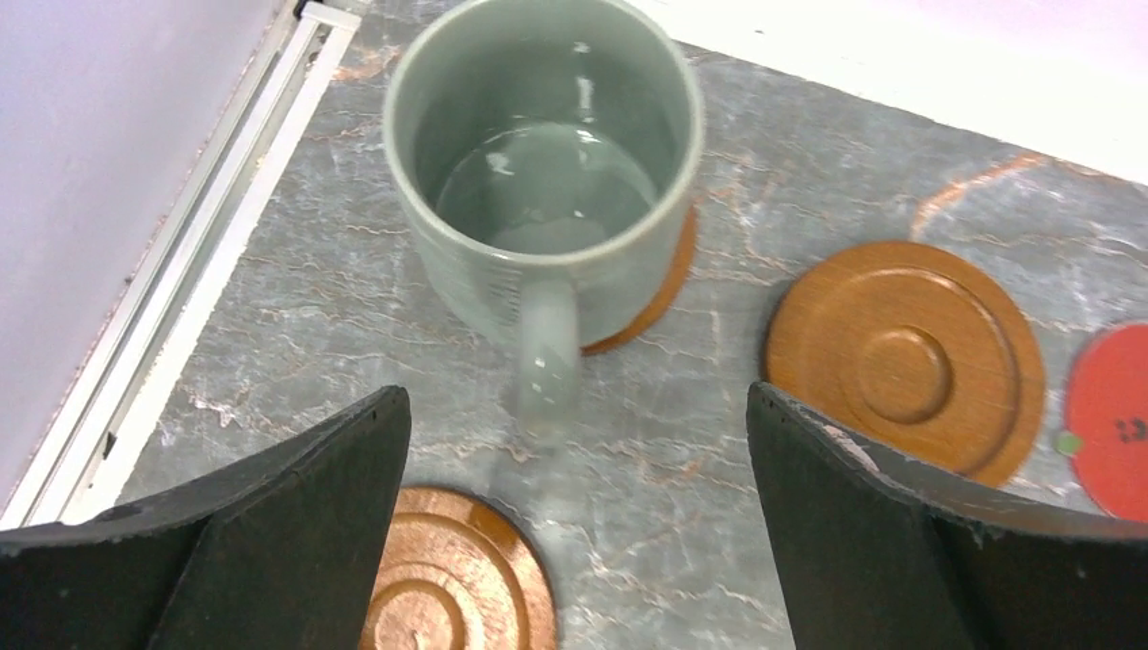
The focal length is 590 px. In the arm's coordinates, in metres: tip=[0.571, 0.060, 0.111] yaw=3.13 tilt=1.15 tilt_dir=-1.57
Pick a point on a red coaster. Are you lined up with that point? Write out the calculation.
Red coaster: pixel (1106, 405)
Going straight down, the gripper lands at: (577, 407)
Gap right in the image ≈ 0.214 m
Gap up in the image ≈ 0.010 m
Image right, in the arm's axes = (cos(yaw), sin(yaw)) = (cos(3.13), sin(3.13)) = (-1.000, 0.012)
Image up, in the arm's axes = (-sin(yaw), cos(yaw)) = (-0.012, -1.000)
Move = gap right · image right + gap up · image up = 0.214 · (-1.000, 0.012) + 0.010 · (-0.012, -1.000) = (-0.214, -0.007) m
Goal = tip + move = (0.571, 0.060) + (-0.214, -0.007) = (0.357, 0.053) m
Length of the move = √((-0.214)² + (-0.007)²) = 0.214 m
Lined up (within 0.02 m)? 0.214 ≥ 0.02, so no
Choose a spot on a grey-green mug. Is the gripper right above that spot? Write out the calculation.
Grey-green mug: pixel (543, 121)
Going straight down, the gripper lands at: (577, 407)
Gap right in the image ≈ -0.015 m
Gap up in the image ≈ 0.120 m
Image right, in the arm's axes = (cos(yaw), sin(yaw)) = (cos(3.13), sin(3.13)) = (-1.000, 0.012)
Image up, in the arm's axes = (-sin(yaw), cos(yaw)) = (-0.012, -1.000)
Move = gap right · image right + gap up · image up = -0.015 · (-1.000, 0.012) + 0.120 · (-0.012, -1.000) = (0.014, -0.120) m
Goal = tip + move = (0.571, 0.060) + (0.014, -0.120) = (0.585, -0.060) m
Length of the move = √(0.014² + (-0.120)²) = 0.121 m
Lined up (within 0.02 m)? 0.121 ≥ 0.02, so no
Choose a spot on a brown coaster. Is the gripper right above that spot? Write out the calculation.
Brown coaster: pixel (902, 348)
Going straight down, the gripper lands at: (577, 407)
Gap right in the image ≈ 0.130 m
Gap up in the image ≈ 0.033 m
Image right, in the arm's axes = (cos(yaw), sin(yaw)) = (cos(3.13), sin(3.13)) = (-1.000, 0.012)
Image up, in the arm's axes = (-sin(yaw), cos(yaw)) = (-0.012, -1.000)
Move = gap right · image right + gap up · image up = 0.130 · (-1.000, 0.012) + 0.033 · (-0.012, -1.000) = (-0.130, -0.031) m
Goal = tip + move = (0.571, 0.060) + (-0.130, -0.031) = (0.441, 0.029) m
Length of the move = √((-0.130)² + (-0.031)²) = 0.134 m
Lined up (within 0.02 m)? 0.134 ≥ 0.02, so no
